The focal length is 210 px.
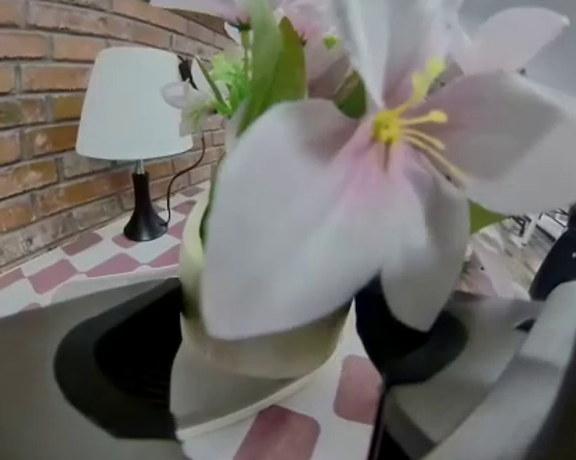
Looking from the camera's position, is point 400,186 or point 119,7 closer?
point 400,186

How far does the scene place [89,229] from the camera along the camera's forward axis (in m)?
0.34

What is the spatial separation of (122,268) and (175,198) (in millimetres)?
282

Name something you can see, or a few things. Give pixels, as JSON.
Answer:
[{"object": "pot", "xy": [250, 354]}]

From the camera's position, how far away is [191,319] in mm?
86

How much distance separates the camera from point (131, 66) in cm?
18.1

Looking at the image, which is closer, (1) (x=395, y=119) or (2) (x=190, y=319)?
(1) (x=395, y=119)

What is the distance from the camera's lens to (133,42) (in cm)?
25.2

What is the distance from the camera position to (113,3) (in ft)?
0.54

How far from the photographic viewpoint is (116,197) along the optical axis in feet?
1.23

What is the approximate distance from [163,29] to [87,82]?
24.0 centimetres

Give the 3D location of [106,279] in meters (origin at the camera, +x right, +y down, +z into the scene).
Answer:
(-0.257, 0.087, 0.246)

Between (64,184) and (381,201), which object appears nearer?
(381,201)

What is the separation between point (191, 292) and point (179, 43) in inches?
24.05

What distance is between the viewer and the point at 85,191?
30.3 cm

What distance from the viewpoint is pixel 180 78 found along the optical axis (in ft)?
0.84

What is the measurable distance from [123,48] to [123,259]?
1.143ft

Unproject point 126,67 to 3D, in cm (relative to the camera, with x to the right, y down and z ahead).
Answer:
(-22.0, -21.4, 17.8)
